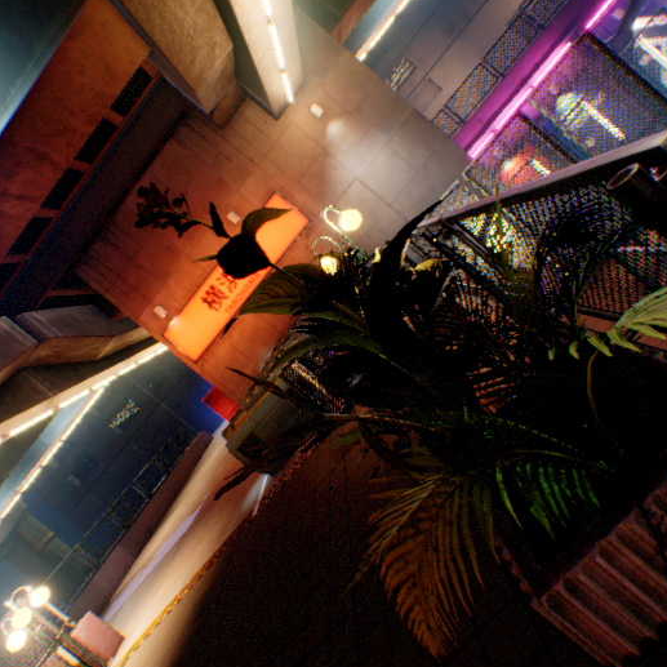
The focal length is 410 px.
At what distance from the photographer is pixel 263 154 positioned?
14.0 meters

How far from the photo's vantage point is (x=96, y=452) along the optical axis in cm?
4240

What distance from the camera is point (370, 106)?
13.8m

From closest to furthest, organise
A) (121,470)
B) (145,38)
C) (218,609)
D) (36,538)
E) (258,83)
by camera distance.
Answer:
(218,609) < (145,38) < (258,83) < (36,538) < (121,470)

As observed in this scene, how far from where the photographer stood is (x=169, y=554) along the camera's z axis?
11.2 meters

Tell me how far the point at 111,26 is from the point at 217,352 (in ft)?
34.4

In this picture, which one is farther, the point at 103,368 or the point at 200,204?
the point at 103,368

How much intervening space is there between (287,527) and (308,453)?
1.50m

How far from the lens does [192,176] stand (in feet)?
46.3

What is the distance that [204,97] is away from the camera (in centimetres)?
1039

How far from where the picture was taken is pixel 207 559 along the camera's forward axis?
763 centimetres

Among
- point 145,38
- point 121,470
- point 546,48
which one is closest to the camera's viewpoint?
point 145,38

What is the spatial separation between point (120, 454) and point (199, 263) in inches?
1415

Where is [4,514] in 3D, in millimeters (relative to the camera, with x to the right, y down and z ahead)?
(-22254, 12128, 27465)

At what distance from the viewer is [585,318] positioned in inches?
264

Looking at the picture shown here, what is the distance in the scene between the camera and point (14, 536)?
31.8 m

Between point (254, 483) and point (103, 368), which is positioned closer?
point (254, 483)

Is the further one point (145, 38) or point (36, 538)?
point (36, 538)

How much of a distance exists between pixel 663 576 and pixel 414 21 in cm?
4481

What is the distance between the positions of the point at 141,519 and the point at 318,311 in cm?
2015

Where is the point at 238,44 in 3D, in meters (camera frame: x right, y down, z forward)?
(-2.22, -6.71, 8.99)

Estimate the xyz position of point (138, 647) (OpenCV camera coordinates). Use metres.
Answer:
(-3.42, 5.44, 7.41)

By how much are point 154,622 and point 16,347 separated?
390 inches
